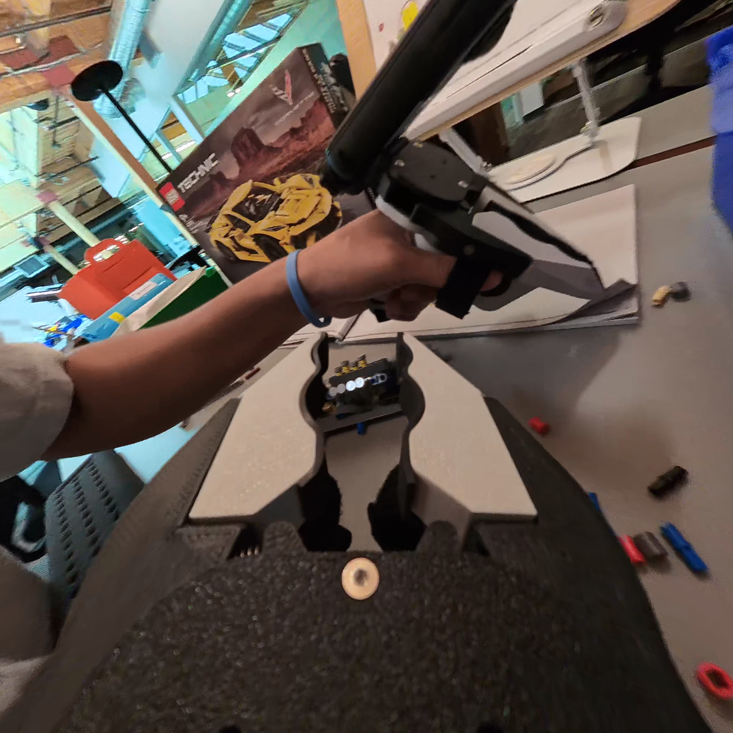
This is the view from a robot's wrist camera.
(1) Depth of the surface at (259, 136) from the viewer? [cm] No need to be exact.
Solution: 45
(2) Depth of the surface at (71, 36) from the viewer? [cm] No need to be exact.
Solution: 362
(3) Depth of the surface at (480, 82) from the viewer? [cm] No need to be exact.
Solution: 31
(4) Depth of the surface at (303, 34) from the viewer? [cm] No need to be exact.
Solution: 383
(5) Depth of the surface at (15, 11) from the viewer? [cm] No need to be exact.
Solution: 322
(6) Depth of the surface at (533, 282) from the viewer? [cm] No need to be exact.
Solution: 19
